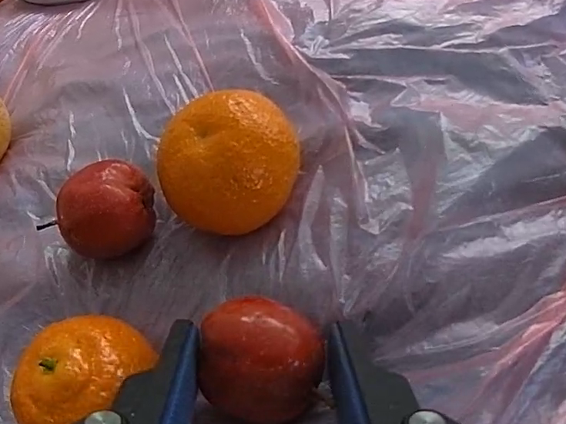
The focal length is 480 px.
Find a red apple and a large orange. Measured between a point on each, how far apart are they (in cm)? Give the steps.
Red apple: at (262, 355), depth ≈ 10.4 cm
Large orange: at (228, 151), depth ≈ 13.2 cm
Gap in the image plane ≈ 5.0 cm
Depth gap = 13.2 - 10.4 = 2.8 cm
Straight-line distance = √(gap in the image plane² + depth gap²) = √(5.0² + 2.8²) = 5.7 cm
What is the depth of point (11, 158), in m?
0.192
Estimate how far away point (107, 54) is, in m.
0.219
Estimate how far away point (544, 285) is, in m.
0.111
